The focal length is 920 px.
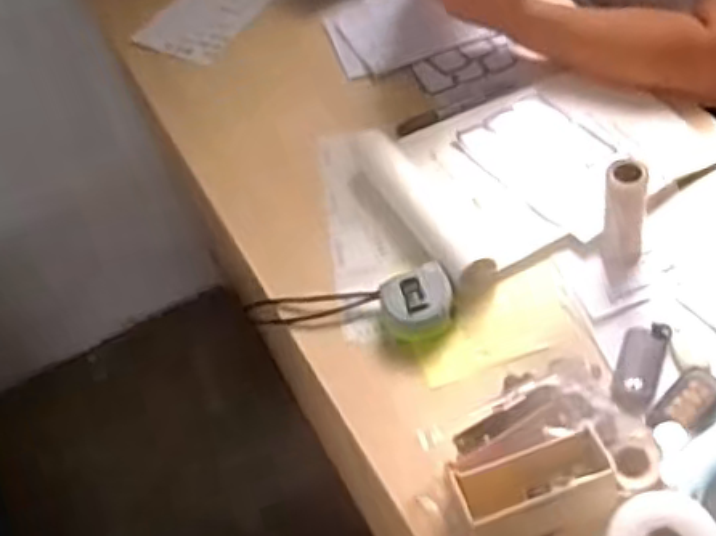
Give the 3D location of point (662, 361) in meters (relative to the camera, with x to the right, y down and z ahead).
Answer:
(0.252, 0.078, 0.742)

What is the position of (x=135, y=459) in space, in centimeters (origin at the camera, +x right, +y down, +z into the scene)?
(-35.2, 30.9, 155.6)

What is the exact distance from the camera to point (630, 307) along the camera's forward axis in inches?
31.10

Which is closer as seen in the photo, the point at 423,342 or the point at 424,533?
the point at 424,533

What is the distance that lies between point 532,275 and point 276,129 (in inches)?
13.33

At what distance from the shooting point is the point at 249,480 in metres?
1.57

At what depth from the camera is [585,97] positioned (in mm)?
974

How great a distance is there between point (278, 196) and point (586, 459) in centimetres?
45.3

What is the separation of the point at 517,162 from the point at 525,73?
137 mm

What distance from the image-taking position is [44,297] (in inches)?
63.59

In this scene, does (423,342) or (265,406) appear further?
(265,406)

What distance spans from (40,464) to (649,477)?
3.699 feet

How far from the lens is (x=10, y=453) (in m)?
1.55

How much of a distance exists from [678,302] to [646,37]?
0.32 m

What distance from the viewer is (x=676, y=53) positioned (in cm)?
93.3

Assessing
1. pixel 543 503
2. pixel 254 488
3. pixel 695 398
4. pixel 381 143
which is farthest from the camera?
pixel 254 488

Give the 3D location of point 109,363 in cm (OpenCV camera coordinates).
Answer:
(-44.7, 17.5, 177.8)

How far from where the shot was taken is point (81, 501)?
58.38 inches

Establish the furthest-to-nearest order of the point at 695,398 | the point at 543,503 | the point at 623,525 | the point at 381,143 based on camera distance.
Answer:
1. the point at 381,143
2. the point at 695,398
3. the point at 543,503
4. the point at 623,525

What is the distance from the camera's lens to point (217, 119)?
1010mm

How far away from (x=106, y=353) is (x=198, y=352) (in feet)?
0.81

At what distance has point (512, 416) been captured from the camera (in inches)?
27.76

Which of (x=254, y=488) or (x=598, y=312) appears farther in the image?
(x=254, y=488)
